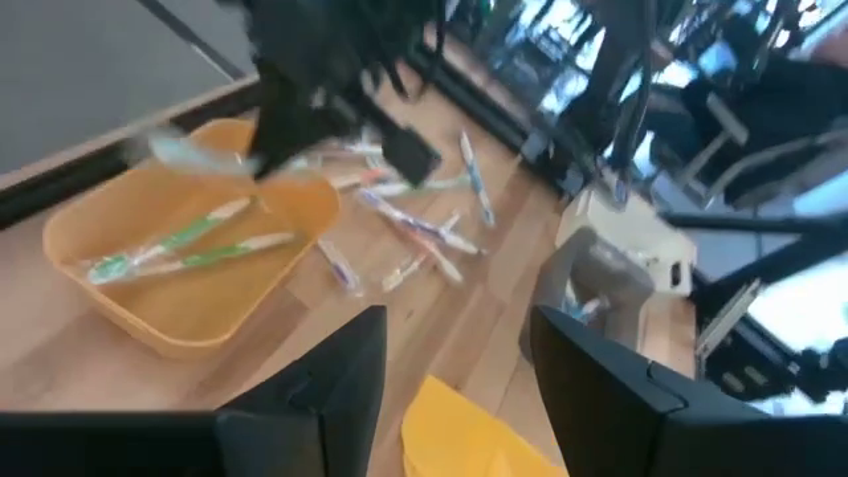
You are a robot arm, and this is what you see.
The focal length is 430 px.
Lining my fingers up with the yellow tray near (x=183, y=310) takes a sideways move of 0.219m left.
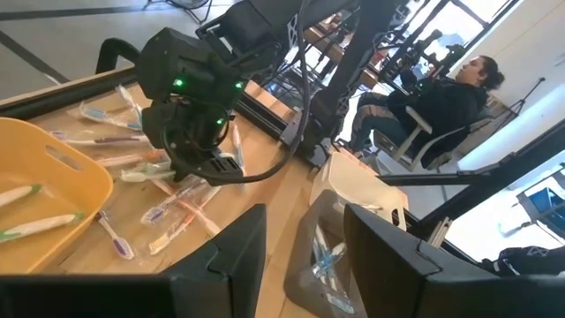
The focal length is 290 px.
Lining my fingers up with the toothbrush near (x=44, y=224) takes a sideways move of 0.272m left.
